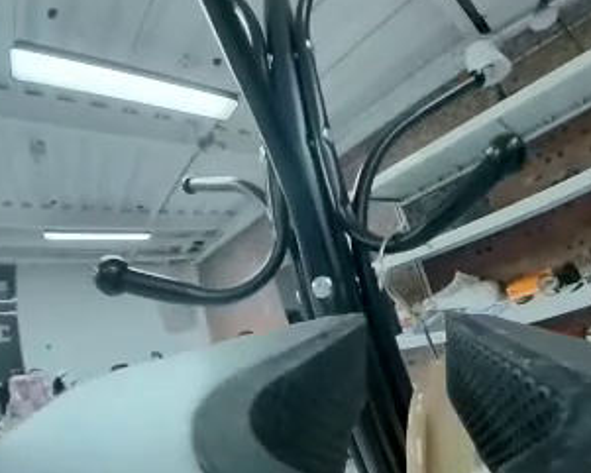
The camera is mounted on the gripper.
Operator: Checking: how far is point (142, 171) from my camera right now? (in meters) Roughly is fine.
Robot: 3.03 meters
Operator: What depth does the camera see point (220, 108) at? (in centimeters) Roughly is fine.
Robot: 168 centimeters
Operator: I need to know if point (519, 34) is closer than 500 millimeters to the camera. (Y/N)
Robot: N
